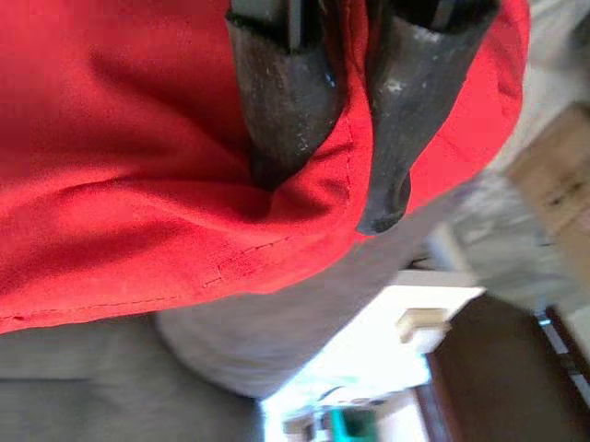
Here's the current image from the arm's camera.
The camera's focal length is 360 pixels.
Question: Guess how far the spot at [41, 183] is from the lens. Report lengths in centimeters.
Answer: Its depth is about 8.2 centimeters.

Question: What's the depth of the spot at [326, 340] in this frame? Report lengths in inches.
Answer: 20.9 inches or so.

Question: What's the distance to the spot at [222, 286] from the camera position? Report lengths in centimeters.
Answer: I'd estimate 7.6 centimeters.

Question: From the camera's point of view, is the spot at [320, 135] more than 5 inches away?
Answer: no

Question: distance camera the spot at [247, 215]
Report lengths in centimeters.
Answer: I'd estimate 6.8 centimeters.

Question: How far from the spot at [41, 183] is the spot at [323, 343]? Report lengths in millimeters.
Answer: Estimated: 501 millimeters.

